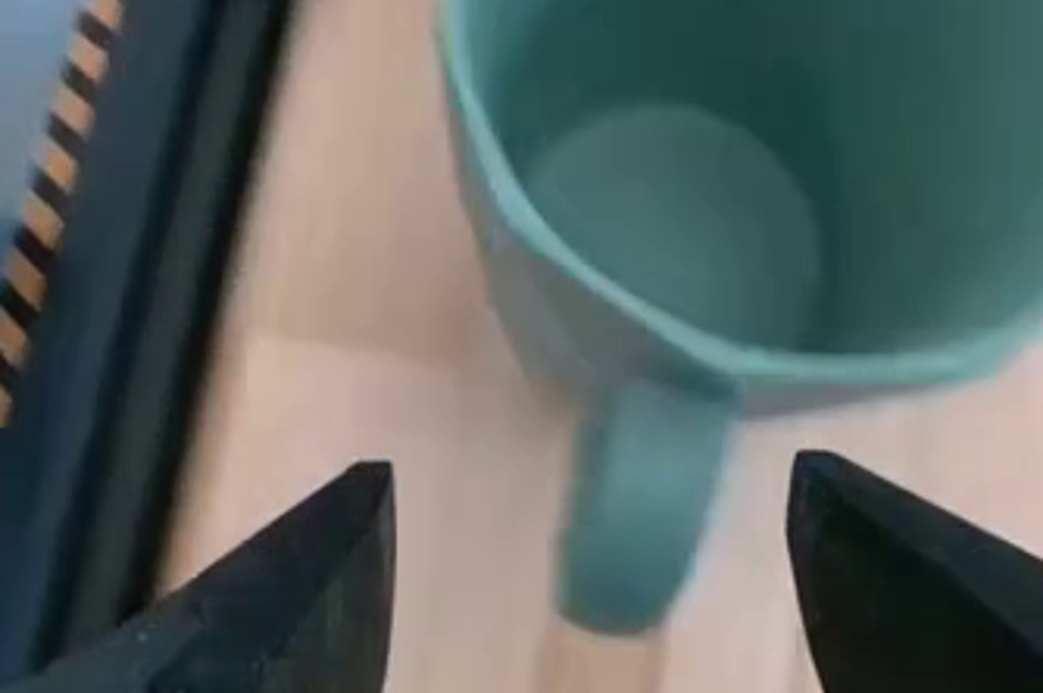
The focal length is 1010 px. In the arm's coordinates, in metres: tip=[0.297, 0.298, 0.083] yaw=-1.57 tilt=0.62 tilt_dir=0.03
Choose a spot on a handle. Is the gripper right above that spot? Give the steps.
Handle: pixel (660, 429)
Where the gripper would land: (583, 520)
Offset right in the picture ≈ 0.009 m
Offset up in the picture ≈ 0.011 m
Picture right, in the arm's axes = (cos(yaw), sin(yaw)) = (cos(-1.57), sin(-1.57)) = (0.001, -1.000)
Picture up, in the arm's axes = (-sin(yaw), cos(yaw)) = (1.000, 0.001)
Move = offset right × picture right + offset up × picture up = 0.009 × (0.001, -1.000) + 0.011 × (1.000, 0.001) = (0.011, -0.009) m
Target = tip + move = (0.297, 0.298) + (0.011, -0.009) = (0.308, 0.289) m
Length of the move = √(0.011² + (-0.009)²) = 0.014 m
Lined up (within 0.02 m)? 0.014 < 0.02, so yes
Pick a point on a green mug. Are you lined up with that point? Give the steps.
Green mug: pixel (813, 39)
Where the gripper would land: (583, 520)
Offset right in the picture ≈ 0.044 m
Offset up in the picture ≈ 0.087 m
Picture right, in the arm's axes = (cos(yaw), sin(yaw)) = (cos(-1.57), sin(-1.57)) = (0.001, -1.000)
Picture up, in the arm's axes = (-sin(yaw), cos(yaw)) = (1.000, 0.001)
Move = offset right × picture right + offset up × picture up = 0.044 × (0.001, -1.000) + 0.087 × (1.000, 0.001) = (0.087, -0.044) m
Target = tip + move = (0.297, 0.298) + (0.087, -0.044) = (0.384, 0.254) m
Length of the move = √(0.087² + (-0.044)²) = 0.097 m
Lined up (within 0.02 m)? 0.097 ≥ 0.02, so no
